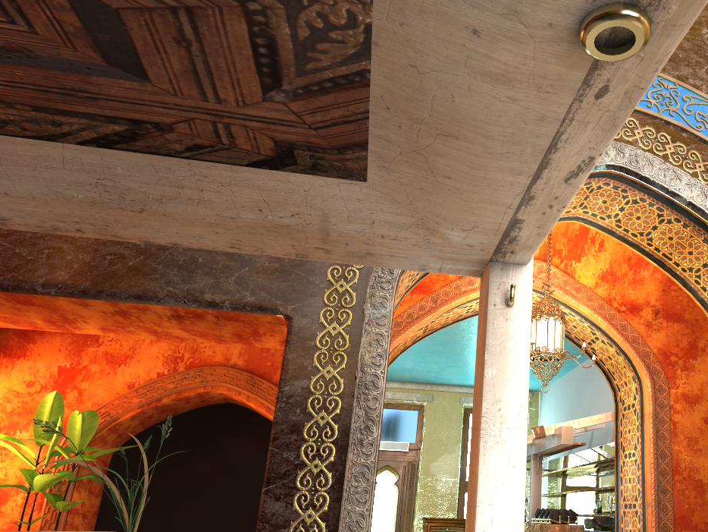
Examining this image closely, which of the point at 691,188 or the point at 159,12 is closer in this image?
the point at 159,12

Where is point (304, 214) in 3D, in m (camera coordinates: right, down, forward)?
(-0.20, -0.22, 2.90)

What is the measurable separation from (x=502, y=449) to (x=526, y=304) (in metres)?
0.69

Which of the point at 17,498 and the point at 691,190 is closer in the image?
the point at 691,190

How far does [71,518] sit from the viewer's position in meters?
7.82

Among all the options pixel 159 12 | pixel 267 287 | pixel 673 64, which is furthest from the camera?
pixel 673 64

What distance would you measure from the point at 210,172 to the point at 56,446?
5.85 m

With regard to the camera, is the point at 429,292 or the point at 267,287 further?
the point at 429,292

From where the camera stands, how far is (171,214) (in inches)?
118

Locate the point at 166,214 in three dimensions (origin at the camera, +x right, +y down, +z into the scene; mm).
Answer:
(-763, -209, 3007)

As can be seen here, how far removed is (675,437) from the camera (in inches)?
309

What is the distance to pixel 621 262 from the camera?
8.50m

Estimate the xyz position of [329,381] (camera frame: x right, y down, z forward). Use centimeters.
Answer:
(-16, 87, 500)

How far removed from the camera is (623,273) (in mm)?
8538

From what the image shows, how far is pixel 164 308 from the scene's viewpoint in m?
5.31

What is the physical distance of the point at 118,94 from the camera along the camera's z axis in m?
2.39

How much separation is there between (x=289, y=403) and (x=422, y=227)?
2508 millimetres

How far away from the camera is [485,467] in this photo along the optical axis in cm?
272

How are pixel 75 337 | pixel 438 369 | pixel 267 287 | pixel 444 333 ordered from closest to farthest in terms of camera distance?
pixel 267 287, pixel 75 337, pixel 444 333, pixel 438 369

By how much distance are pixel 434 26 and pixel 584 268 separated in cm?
744

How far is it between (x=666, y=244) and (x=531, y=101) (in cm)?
501

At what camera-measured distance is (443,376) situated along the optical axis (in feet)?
49.1

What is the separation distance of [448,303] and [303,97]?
6.48 metres
